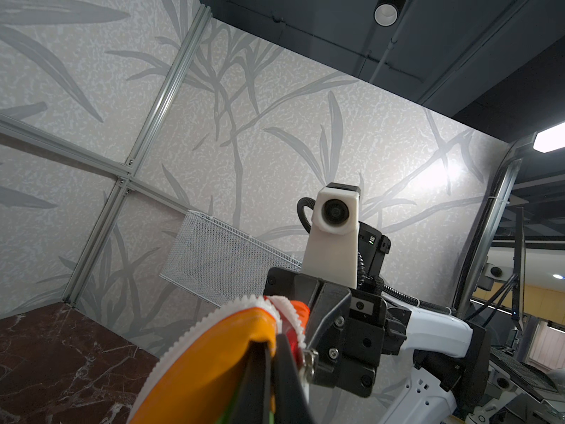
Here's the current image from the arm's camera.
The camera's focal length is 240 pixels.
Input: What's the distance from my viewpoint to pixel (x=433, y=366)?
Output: Roughly 42.5 cm
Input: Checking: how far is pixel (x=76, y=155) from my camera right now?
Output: Roughly 52.2 cm
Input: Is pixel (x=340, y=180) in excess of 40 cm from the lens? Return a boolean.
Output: True
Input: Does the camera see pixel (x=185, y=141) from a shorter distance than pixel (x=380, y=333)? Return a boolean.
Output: False
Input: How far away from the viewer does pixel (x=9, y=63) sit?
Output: Roughly 38.4 cm
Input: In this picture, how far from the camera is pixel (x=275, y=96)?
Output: Roughly 75.9 cm
